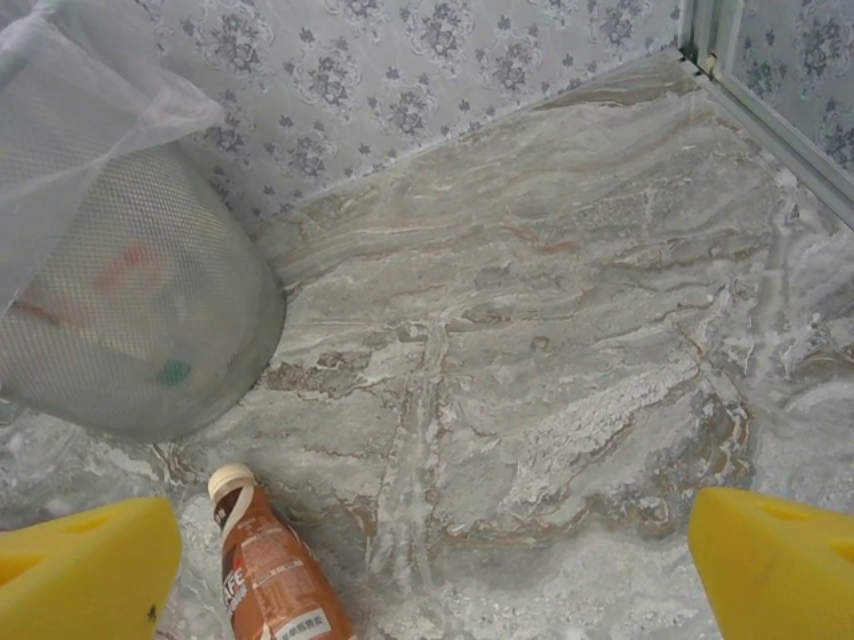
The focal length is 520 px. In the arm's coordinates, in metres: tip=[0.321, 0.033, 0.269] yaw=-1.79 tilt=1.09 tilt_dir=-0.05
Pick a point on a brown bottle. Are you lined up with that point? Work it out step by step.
Brown bottle: at (276, 592)
Where the gripper would land, going straight down: (578, 633)
Error right in the image ≈ -0.157 m
Error up in the image ≈ 0.021 m
Image right, in the arm's axes = (cos(yaw), sin(yaw)) = (cos(-1.79), sin(-1.79)) = (-0.217, -0.976)
Image up, in the arm's axes = (-sin(yaw), cos(yaw)) = (0.976, -0.217)
Move = error right * image right + error up * image up = -0.157 * (-0.217, -0.976) + 0.021 * (0.976, -0.217) = (0.055, 0.149) m
Target = tip + move = (0.321, 0.033) + (0.055, 0.149) = (0.376, 0.182) m
Length of the move = sqrt(0.055^2 + 0.149^2) = 0.159 m
Lined up (within 0.02 m)? 0.159 >= 0.02, so no
